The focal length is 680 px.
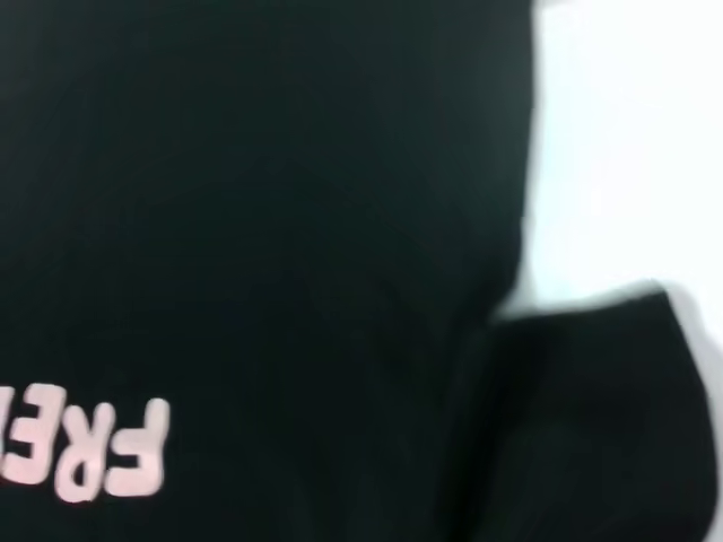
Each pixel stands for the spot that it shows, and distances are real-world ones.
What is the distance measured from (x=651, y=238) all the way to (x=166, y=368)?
0.791 feet

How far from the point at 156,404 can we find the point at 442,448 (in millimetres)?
156

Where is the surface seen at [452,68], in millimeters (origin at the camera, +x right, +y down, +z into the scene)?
(42, -102, 344)

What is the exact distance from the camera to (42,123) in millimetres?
481

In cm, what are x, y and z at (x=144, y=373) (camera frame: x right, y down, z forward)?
(-11.8, 5.3, 36.3)

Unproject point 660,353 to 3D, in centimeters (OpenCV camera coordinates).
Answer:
(10.9, 3.0, 25.7)

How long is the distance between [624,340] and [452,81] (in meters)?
0.154

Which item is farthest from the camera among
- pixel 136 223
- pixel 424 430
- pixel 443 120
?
pixel 136 223

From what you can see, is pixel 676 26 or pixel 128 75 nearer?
pixel 676 26

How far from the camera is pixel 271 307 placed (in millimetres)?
342

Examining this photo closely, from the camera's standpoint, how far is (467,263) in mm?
303

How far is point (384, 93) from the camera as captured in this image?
1.175 ft

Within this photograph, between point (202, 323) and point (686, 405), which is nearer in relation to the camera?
point (686, 405)

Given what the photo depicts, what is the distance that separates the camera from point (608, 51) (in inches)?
12.19

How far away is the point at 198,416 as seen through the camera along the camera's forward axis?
0.338 metres

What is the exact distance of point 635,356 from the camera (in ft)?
0.854

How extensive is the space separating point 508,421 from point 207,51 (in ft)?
0.979

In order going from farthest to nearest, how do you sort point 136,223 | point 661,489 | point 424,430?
point 136,223
point 424,430
point 661,489

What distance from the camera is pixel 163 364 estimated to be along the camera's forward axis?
359 millimetres

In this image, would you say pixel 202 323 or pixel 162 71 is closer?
pixel 202 323

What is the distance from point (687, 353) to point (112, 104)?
376mm

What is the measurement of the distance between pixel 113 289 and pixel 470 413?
226 mm

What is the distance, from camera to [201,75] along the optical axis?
0.426 meters
